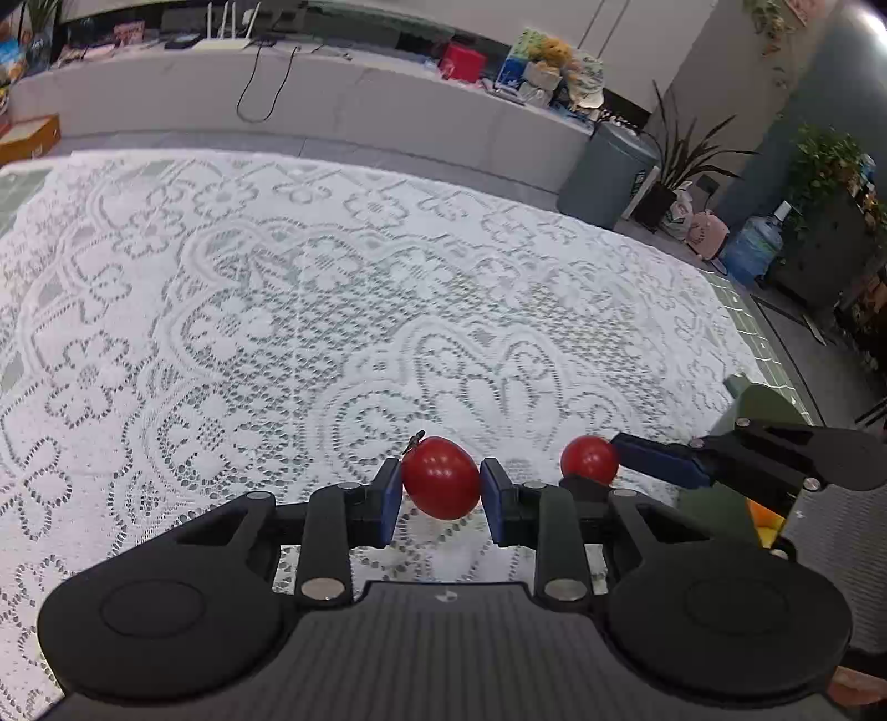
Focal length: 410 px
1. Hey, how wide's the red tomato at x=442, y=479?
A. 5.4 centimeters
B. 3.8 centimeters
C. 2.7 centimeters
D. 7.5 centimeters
C. 2.7 centimeters
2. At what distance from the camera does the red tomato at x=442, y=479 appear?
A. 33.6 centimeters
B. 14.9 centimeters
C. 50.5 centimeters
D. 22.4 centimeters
B. 14.9 centimeters
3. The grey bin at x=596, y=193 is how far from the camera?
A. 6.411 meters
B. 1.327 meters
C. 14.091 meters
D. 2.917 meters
B. 1.327 meters
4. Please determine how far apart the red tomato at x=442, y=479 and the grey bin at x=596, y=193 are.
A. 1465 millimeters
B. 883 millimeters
A. 1465 millimeters
